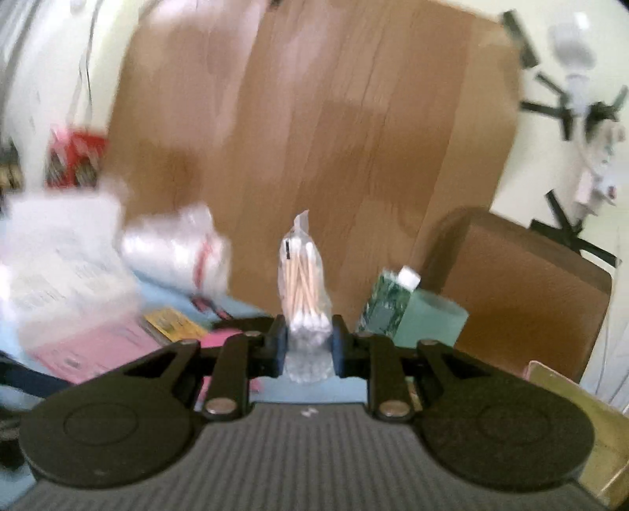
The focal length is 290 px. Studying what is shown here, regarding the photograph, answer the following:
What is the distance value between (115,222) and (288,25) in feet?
1.283

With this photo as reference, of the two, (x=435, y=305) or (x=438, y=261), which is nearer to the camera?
(x=435, y=305)

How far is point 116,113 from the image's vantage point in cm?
48.7

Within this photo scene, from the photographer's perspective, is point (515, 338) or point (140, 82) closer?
point (515, 338)

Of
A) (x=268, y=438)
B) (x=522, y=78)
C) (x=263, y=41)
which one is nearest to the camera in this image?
(x=268, y=438)

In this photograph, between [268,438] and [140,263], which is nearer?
[268,438]

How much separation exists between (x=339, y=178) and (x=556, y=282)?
360 mm

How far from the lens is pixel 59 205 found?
0.180 m

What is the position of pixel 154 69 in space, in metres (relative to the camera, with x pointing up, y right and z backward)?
(0.376, -0.322, -0.439)

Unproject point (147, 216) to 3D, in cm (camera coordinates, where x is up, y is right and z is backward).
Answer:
(7.5, -32.6, -50.5)

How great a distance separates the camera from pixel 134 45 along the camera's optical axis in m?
0.436

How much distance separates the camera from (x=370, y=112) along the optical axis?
0.362 m

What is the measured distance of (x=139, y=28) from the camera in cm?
42.3

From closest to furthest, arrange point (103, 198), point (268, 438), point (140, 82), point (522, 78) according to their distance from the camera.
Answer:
point (268, 438) → point (103, 198) → point (522, 78) → point (140, 82)

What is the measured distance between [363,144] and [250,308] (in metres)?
0.274

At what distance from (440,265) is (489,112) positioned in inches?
8.89

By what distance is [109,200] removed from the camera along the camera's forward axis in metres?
0.247

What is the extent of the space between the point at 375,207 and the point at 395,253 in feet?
0.230

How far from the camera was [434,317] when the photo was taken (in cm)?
32.6

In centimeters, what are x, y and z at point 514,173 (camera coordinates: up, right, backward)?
(11.4, 28.5, -33.4)

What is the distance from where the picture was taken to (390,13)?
316 mm

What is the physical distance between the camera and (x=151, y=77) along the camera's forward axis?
44.5 centimetres

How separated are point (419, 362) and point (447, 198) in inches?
13.26
